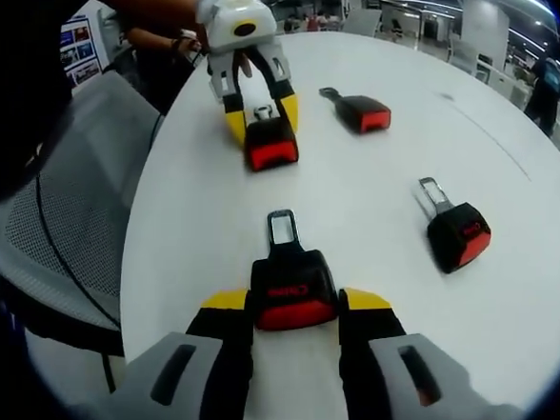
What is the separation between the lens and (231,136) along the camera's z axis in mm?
256

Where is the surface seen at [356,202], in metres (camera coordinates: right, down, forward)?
(0.064, -0.006, 0.161)

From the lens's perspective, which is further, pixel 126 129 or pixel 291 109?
pixel 126 129

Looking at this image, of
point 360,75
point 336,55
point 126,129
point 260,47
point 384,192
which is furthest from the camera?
point 336,55

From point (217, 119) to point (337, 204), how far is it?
25.3cm

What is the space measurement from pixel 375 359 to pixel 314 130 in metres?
0.24

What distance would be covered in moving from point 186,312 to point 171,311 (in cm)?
1.4

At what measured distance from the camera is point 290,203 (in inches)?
6.78

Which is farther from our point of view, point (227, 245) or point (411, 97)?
point (411, 97)

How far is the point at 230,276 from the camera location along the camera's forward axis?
0.463 ft

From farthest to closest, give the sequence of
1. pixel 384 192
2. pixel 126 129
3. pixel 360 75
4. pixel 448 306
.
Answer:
1. pixel 360 75
2. pixel 126 129
3. pixel 384 192
4. pixel 448 306

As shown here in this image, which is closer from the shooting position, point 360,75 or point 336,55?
point 360,75

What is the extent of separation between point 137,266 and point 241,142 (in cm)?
17.7

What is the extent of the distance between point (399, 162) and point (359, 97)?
0.361 feet

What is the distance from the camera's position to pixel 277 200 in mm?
176

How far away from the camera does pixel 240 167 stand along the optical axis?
0.697 feet

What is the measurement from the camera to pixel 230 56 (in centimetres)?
18.2

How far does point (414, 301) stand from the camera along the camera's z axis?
0.343 ft

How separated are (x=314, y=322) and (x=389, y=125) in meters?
0.23

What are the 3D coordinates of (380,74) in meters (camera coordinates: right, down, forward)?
(0.238, -0.324, 0.357)

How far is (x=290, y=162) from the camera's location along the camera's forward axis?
19.9 cm

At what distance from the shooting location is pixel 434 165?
0.556 feet

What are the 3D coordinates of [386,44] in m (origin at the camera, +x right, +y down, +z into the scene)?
(0.572, -0.907, 0.701)
